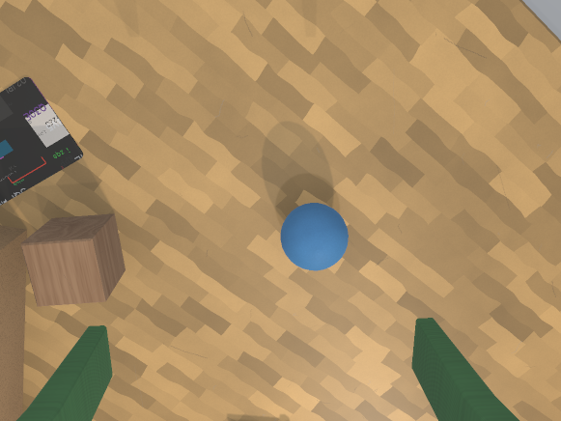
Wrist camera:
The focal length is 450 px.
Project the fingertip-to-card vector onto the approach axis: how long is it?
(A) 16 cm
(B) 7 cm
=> (A) 16 cm
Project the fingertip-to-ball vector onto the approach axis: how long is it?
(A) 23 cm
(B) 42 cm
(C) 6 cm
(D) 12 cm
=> (D) 12 cm
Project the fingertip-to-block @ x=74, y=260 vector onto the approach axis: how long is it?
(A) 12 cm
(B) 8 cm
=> (A) 12 cm
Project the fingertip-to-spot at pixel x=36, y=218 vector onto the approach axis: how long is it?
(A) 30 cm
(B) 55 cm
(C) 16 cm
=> (C) 16 cm
